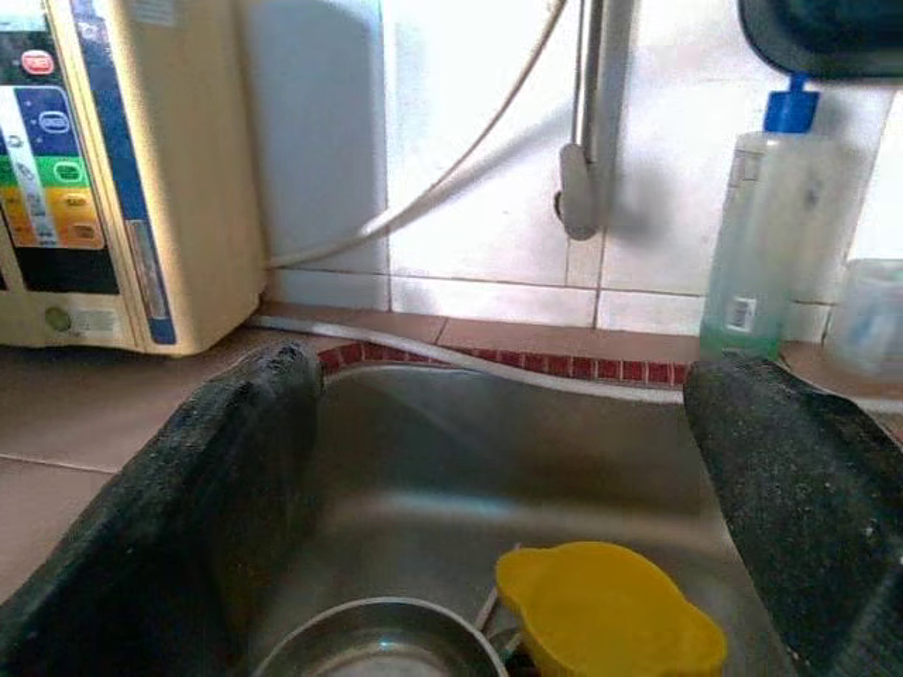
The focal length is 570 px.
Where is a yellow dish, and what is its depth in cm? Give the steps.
Pixel: (607, 615)
Edge pixels: (491, 609), (701, 609)
Size in the image = 701 - 491 = 210 px
Physical size ~ 13.7 cm
Distance = focal length * physical size / size in the image = 570 * 13.7 / 210 = 37.2 cm
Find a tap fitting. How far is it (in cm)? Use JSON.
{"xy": [577, 177], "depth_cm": 39.0}
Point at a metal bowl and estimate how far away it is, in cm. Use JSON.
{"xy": [373, 652], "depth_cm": 36.0}
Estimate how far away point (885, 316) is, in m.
0.390
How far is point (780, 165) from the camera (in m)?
0.380
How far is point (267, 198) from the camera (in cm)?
50.9
